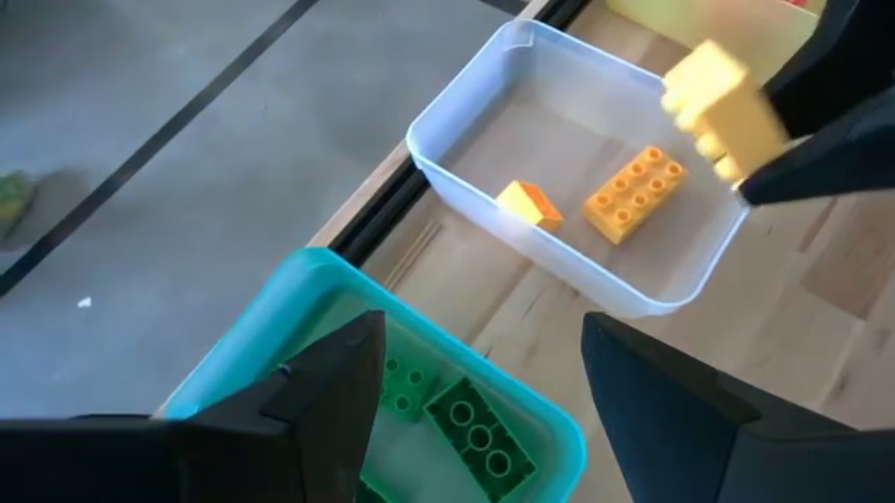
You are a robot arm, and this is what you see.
(1) If you average the pixel positions of the green block located at (498,463) and the yellow studded plastic brick located at (641,186), is the result to the right or left of the green block located at (498,463)?
Solution: Right.
(2) If the robot exchanged the positions of the yellow studded plastic brick located at (641,186) and the green block located at (498,463), would the green block located at (498,463) appear on the right or left of the yellow studded plastic brick located at (641,186)?
Solution: Right.
